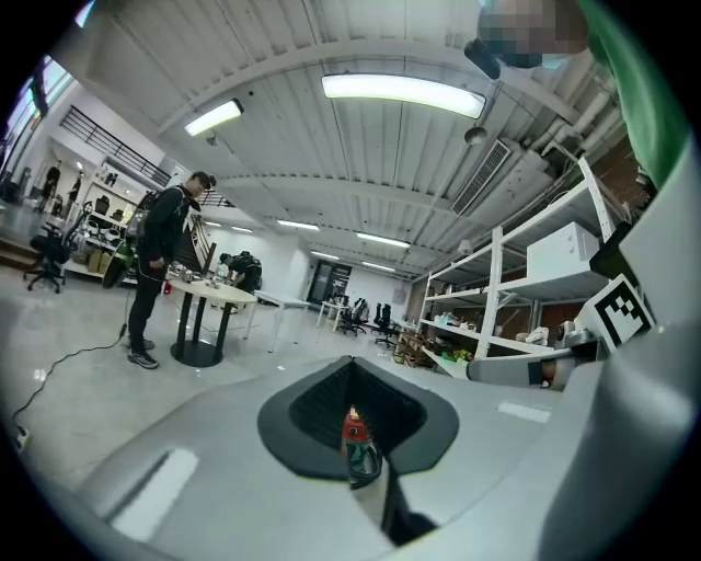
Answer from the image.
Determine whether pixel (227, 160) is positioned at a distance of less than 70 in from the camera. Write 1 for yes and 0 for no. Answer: 0
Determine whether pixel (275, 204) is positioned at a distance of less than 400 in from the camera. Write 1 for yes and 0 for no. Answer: 1
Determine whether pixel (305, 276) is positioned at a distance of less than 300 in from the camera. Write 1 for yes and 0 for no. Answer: 1
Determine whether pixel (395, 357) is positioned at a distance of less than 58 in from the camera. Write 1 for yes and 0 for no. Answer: 0
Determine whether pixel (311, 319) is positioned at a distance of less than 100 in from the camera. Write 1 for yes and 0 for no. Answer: 0
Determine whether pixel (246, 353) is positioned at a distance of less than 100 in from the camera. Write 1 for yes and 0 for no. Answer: 1
